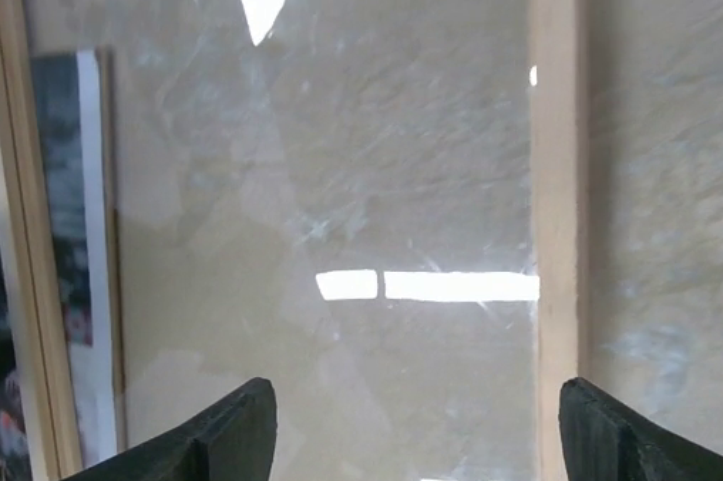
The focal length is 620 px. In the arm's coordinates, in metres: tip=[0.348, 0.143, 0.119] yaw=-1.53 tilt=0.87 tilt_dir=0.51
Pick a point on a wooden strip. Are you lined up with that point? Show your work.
Wooden strip: pixel (565, 296)
Spot straight below the gripper: (549, 332)
Gap right in the picture ≈ 0.006 m
Gap up in the picture ≈ 0.015 m
Picture right, in the arm's axes = (cos(yaw), sin(yaw)) = (cos(-1.53), sin(-1.53)) = (0.041, -0.999)
Picture up, in the arm's axes = (-sin(yaw), cos(yaw)) = (0.999, 0.041)
Move = gap right * picture right + gap up * picture up = 0.006 * (0.041, -0.999) + 0.015 * (0.999, 0.041) = (0.015, -0.005) m
New position = tip + move = (0.348, 0.143) + (0.015, -0.005) = (0.363, 0.138) m
Distance to move = sqrt(0.015^2 + (-0.005)^2) = 0.016 m
Lined up (within 0.02 m)? 0.016 < 0.02, so yes
